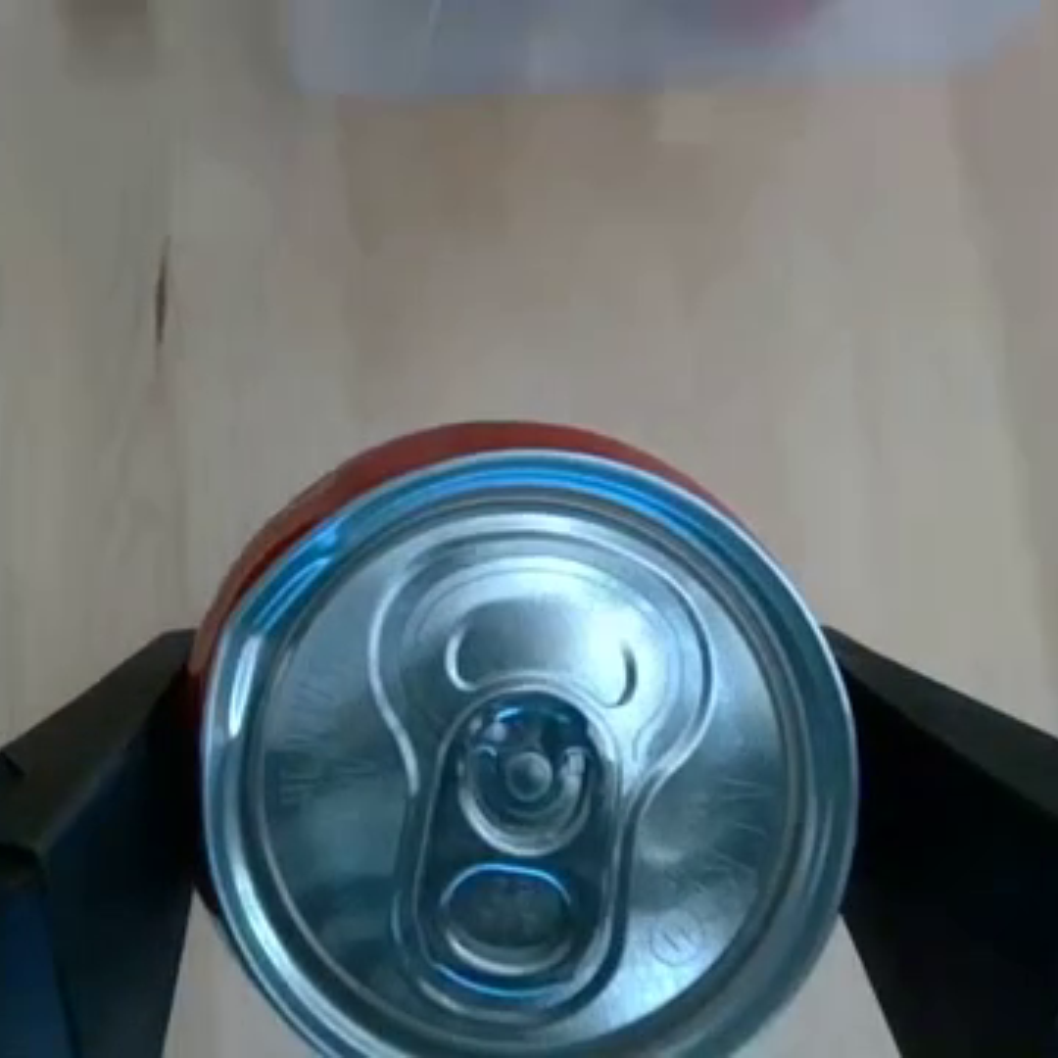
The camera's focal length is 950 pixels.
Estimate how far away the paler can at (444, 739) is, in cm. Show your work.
Physical size ≈ 5.9 cm
Opposite edges: (201, 739), (850, 739)
Size in pixels = 850 - 201 = 649 px
Distance = focal length × physical size / size in pixels = 950 × 5.9 / 649 = 8.6 cm
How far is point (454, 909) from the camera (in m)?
0.086
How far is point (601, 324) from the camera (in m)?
0.268
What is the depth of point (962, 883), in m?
0.077
